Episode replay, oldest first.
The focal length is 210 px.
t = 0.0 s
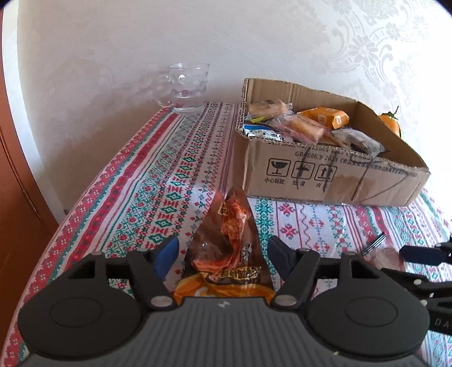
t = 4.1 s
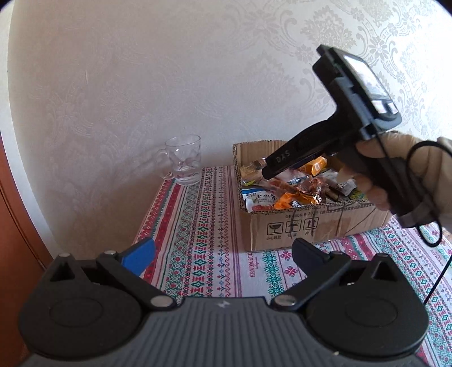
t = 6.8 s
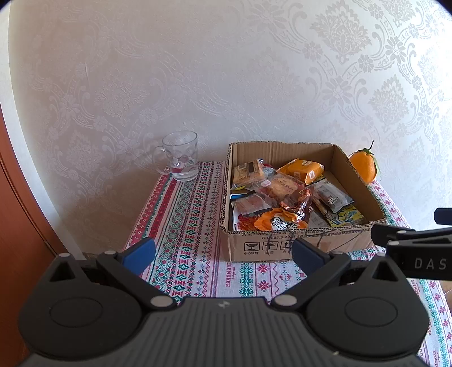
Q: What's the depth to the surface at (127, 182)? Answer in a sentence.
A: In camera coordinates, the surface at (127, 182) has a depth of 58.4 cm.
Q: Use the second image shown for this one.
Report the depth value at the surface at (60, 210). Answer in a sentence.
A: The camera's distance to the surface at (60, 210) comes out to 58.1 cm.
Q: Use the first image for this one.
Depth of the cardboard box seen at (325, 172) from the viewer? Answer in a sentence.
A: The range from the camera to the cardboard box seen at (325, 172) is 18.6 cm.
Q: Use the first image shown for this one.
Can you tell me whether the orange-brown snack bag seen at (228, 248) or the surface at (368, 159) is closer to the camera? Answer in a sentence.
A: Of the surface at (368, 159) and the orange-brown snack bag seen at (228, 248), the one nearer the lens is the orange-brown snack bag seen at (228, 248).
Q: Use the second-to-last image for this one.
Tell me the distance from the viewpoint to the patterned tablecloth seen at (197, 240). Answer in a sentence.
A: The camera depth at the patterned tablecloth seen at (197, 240) is 31.1 cm.
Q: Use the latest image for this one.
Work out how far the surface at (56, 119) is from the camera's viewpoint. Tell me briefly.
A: The depth of the surface at (56, 119) is 46.0 cm.
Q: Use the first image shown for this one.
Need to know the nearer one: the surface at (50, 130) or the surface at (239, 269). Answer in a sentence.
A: Of the surface at (50, 130) and the surface at (239, 269), the camera is closer to the surface at (239, 269).
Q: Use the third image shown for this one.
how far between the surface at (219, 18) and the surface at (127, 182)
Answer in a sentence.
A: Measured point to point, the surface at (219, 18) and the surface at (127, 182) are 50.4 cm apart.
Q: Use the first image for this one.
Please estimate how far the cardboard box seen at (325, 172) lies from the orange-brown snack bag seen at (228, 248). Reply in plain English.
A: Straight-line distance, the cardboard box seen at (325, 172) to the orange-brown snack bag seen at (228, 248): 12.1 cm.
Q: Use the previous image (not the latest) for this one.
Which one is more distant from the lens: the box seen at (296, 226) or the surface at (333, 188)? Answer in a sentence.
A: Comparing the box seen at (296, 226) with the surface at (333, 188), the object at greater depth is the surface at (333, 188).
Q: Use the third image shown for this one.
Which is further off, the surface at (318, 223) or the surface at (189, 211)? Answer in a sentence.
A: Between the surface at (318, 223) and the surface at (189, 211), the one lying at greater depth is the surface at (189, 211).
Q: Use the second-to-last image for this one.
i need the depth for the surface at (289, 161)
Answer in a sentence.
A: Relative to the camera, the surface at (289, 161) sits at a depth of 19.5 cm.
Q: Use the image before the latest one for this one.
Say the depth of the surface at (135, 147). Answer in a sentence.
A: The surface at (135, 147) appears at a camera distance of 50.1 cm.
